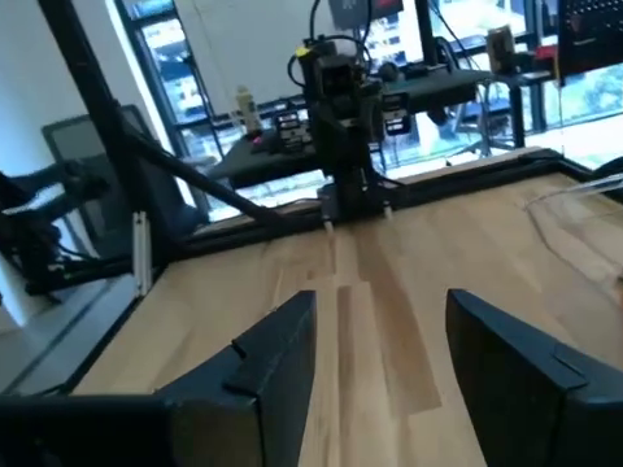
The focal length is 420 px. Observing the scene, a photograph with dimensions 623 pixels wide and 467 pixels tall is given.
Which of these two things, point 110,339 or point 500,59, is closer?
point 110,339

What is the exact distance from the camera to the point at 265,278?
2.132 feet

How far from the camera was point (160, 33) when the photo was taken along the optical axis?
139.99 inches

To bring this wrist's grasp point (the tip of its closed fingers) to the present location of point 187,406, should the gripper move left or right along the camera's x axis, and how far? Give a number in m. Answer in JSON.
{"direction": "left", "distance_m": 0.030}

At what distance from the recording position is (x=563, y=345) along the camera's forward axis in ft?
0.232

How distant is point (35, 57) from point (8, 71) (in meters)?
0.176

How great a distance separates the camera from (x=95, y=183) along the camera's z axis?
3.354 feet

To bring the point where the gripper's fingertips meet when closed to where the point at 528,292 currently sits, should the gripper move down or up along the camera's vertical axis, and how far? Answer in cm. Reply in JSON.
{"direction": "down", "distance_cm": 4.5}

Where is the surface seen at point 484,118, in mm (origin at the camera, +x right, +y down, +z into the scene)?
(1425, -944, 3354)

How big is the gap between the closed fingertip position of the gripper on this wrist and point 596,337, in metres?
0.349

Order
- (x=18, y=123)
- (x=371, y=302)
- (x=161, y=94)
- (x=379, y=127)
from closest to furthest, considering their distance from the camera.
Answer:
1. (x=371, y=302)
2. (x=379, y=127)
3. (x=18, y=123)
4. (x=161, y=94)

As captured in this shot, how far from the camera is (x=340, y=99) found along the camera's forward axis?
0.566m

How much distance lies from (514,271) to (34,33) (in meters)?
3.171

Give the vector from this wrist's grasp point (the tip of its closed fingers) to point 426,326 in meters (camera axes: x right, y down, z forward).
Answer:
(0.103, 0.080, 0.331)

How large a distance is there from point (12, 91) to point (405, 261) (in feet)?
9.646

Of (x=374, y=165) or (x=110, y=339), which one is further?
(x=374, y=165)

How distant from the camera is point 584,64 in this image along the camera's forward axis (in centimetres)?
213.9

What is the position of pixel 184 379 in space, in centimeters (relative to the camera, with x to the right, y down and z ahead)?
(-1.9, 2.2, 6.4)

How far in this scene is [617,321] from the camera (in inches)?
14.40

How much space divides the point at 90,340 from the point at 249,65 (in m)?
3.223

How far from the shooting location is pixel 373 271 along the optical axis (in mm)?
576

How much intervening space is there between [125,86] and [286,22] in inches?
52.47

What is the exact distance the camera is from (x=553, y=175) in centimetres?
70.8

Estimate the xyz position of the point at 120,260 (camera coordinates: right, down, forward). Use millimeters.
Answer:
(-365, 51, 837)

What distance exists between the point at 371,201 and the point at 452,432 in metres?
0.477

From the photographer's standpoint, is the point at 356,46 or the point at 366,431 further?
the point at 356,46

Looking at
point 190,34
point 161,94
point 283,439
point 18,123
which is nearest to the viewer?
point 283,439
